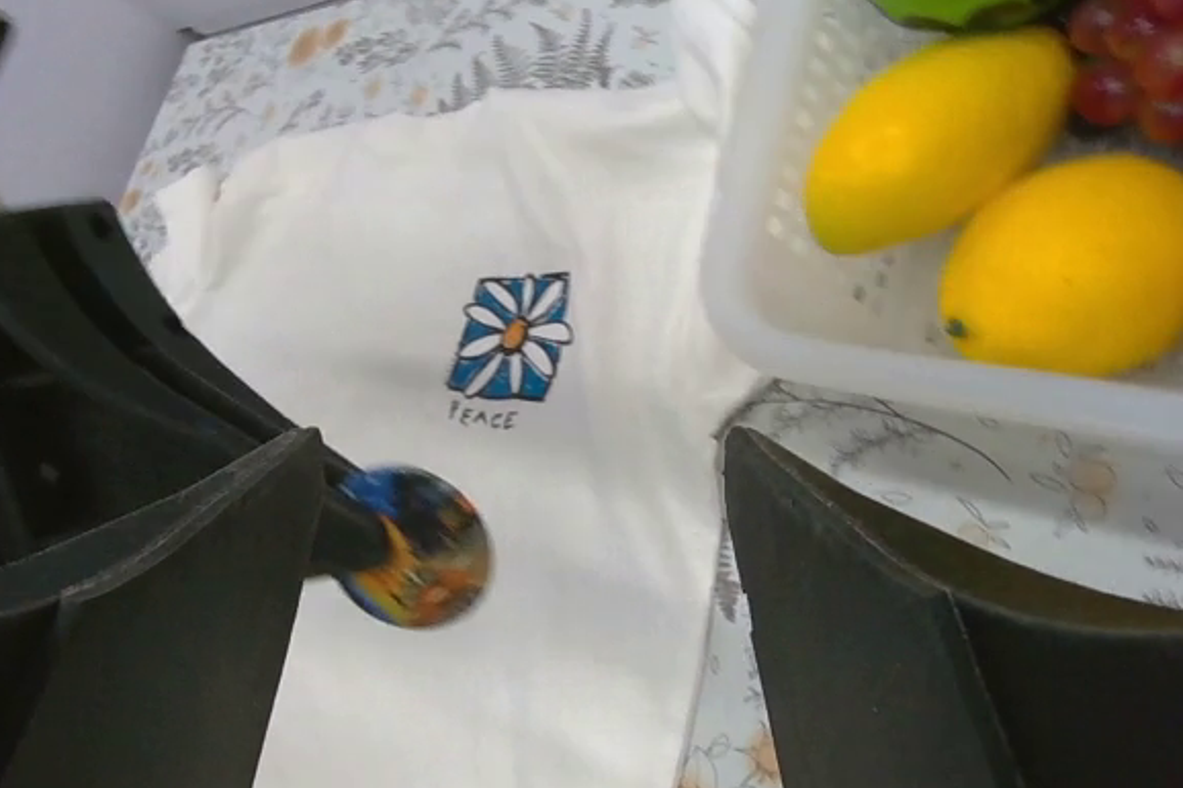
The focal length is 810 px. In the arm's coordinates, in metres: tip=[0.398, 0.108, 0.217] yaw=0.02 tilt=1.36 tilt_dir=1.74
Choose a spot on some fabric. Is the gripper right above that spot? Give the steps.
Fabric: at (361, 265)
Where the gripper would land: (843, 586)
Error right in the picture ≈ -0.277 m
Error up in the picture ≈ 0.231 m
Picture right, in the arm's axes = (cos(yaw), sin(yaw)) = (cos(0.02), sin(0.02)) = (1.000, 0.020)
Picture up, in the arm's axes = (-sin(yaw), cos(yaw)) = (-0.020, 1.000)
Move = error right · picture right + error up · picture up = -0.277 · (1.000, 0.020) + 0.231 · (-0.020, 1.000) = (-0.282, 0.225) m
Target = tip + move = (0.398, 0.108) + (-0.282, 0.225) = (0.116, 0.333) m
Distance to move = √((-0.282)² + 0.225²) = 0.361 m
Lined up (within 0.02 m)? 0.361 ≥ 0.02, so no
